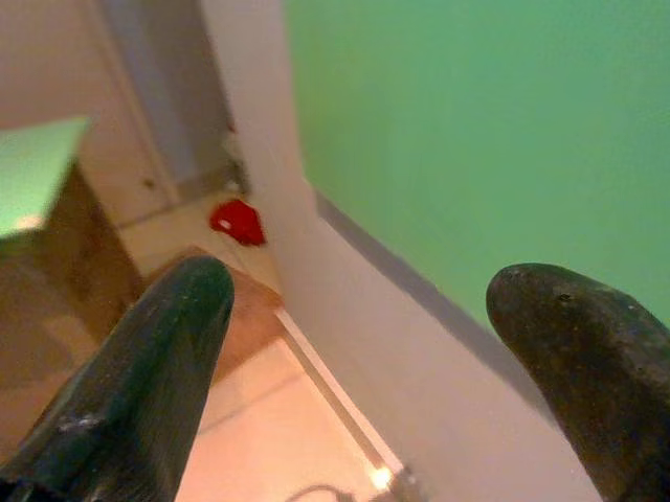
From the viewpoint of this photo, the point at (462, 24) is 21 centimeters away.
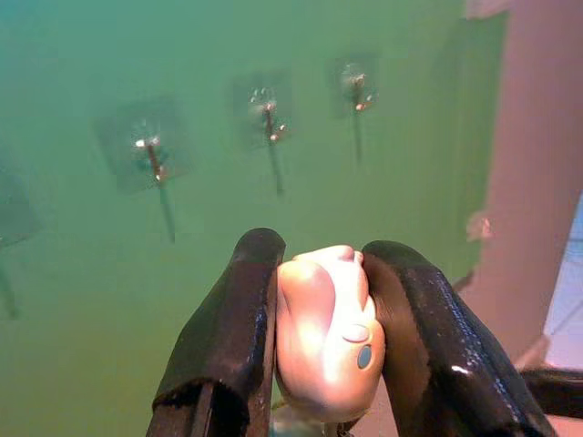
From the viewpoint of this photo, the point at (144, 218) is 24 centimeters away.
